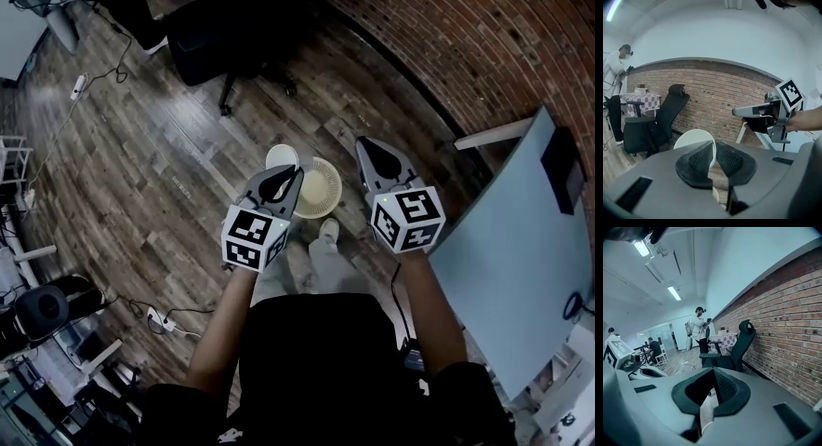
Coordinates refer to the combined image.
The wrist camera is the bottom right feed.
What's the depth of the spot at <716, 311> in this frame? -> It's about 83.4 inches away.
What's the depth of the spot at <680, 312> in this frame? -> It's about 143.7 inches away.
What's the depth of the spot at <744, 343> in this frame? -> It's about 28.7 inches away.
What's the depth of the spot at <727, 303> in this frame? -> It's about 48.3 inches away.
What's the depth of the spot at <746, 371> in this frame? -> It's about 44.9 inches away.
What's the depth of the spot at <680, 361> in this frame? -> It's about 93.9 inches away.
